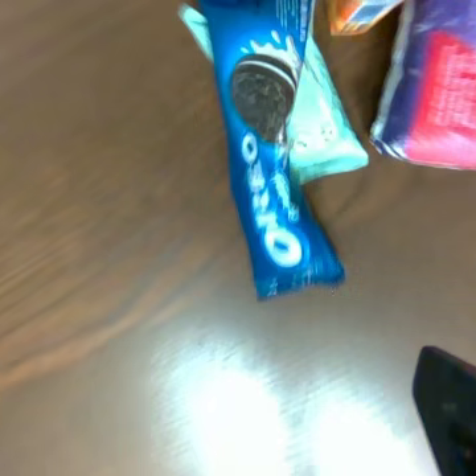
Lining up with the blue Oreo pack located at [259, 27] — what's the left/right and up/down move for the gripper?
Answer:
Move 0.035 metres right and 0.078 metres up to align with the blue Oreo pack located at [259, 27].
What left/right and up/down correction puts the pale green packet located at [327, 150] dead ahead of the jaws?
Answer:
Translate 0.087 metres right and 0.007 metres up.
If the end effector travels 0.1 metres straight along where it's pointed, does it stop short of the blue Oreo pack located at [259, 27]? True or false?
Answer:
true
Checking: how far is the pale green packet located at [327, 150] from my camera right now?
Answer:
The camera is 0.276 metres from the pale green packet located at [327, 150].
